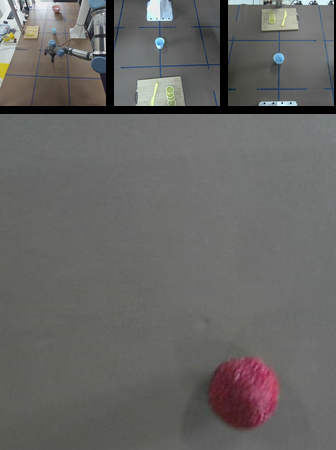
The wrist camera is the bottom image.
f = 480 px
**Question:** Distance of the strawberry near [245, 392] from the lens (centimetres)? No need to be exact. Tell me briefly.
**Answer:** 19 centimetres from the camera.

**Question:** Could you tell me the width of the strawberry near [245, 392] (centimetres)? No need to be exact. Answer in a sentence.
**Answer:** My estimate is 3 centimetres.

